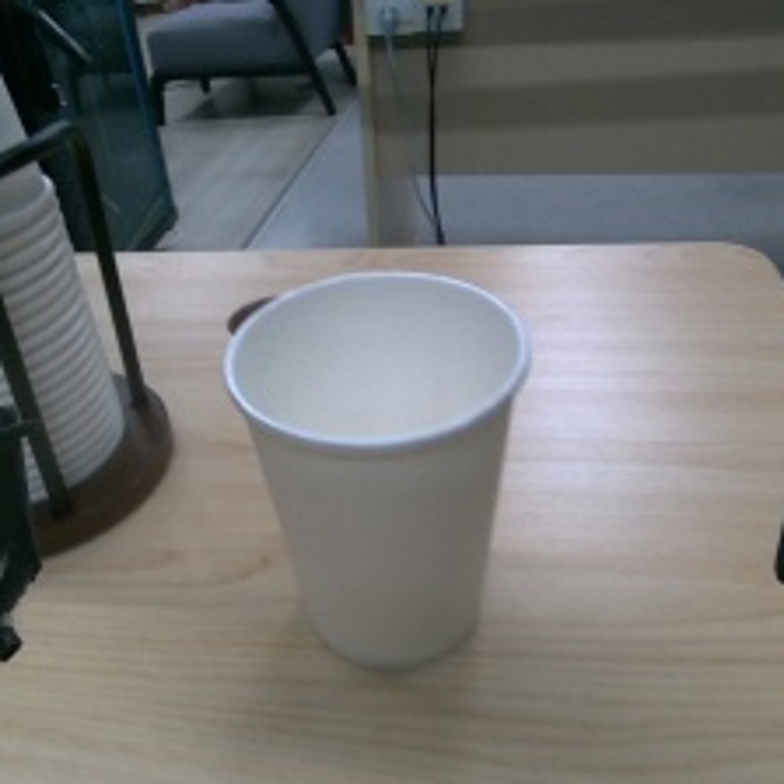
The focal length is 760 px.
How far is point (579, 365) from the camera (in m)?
0.330
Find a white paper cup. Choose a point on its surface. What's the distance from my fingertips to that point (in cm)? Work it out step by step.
Where the fingertips would meet: pixel (401, 432), depth ~ 11.2 cm
White paper cup: pixel (376, 362), depth ~ 22.2 cm
Forward = object depth - fingertip depth = 22.2 - 11.2 = 11.0 cm
Right of the fingertips ~ 0.1 cm
Down from the fingertips ~ -1.4 cm
Distance = sqrt(forward**2 + right**2 + down**2) = sqrt(11.0**2 + 0.1**2 + (-1.4)**2) = 11.1 cm
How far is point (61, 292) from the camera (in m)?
0.251
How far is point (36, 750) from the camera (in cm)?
20.2
